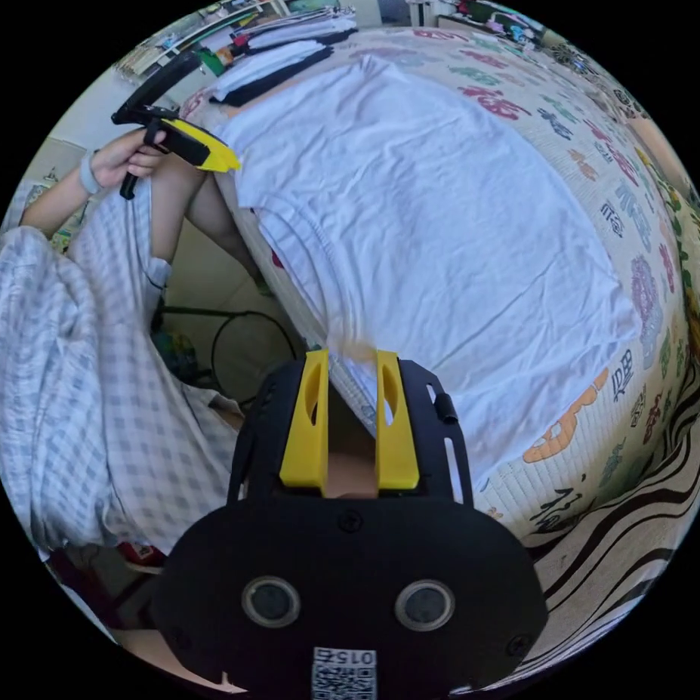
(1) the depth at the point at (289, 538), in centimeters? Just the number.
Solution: 4
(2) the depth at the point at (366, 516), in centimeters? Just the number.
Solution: 4
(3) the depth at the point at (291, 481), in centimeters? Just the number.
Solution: 6
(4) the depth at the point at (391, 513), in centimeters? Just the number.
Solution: 4
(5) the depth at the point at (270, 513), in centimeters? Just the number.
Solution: 4
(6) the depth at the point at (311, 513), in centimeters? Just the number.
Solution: 4
